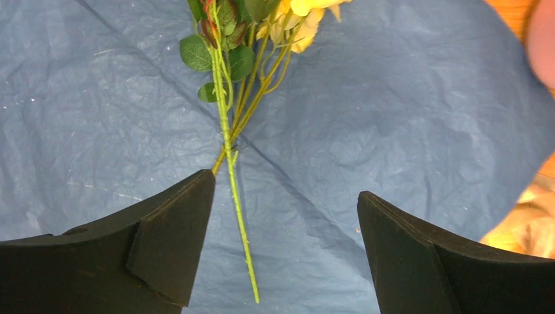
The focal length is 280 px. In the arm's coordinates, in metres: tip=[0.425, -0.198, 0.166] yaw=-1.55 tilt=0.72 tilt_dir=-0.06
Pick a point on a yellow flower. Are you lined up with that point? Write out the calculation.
Yellow flower: at (278, 26)
Going straight down, the gripper lands at: (272, 155)
Gap right in the picture ≈ 0.002 m
Gap up in the picture ≈ 0.119 m
Picture right, in the arm's axes = (cos(yaw), sin(yaw)) = (cos(-1.55), sin(-1.55)) = (0.021, -1.000)
Picture up, in the arm's axes = (-sin(yaw), cos(yaw)) = (1.000, 0.021)
Move = gap right × picture right + gap up × picture up = 0.002 × (0.021, -1.000) + 0.119 × (1.000, 0.021) = (0.119, 0.000) m
Target = tip + move = (0.425, -0.198) + (0.119, 0.000) = (0.544, -0.198) m
Length of the move = √(0.119² + 0.000²) = 0.119 m
Lined up (within 0.02 m)? 0.119 ≥ 0.02, so no
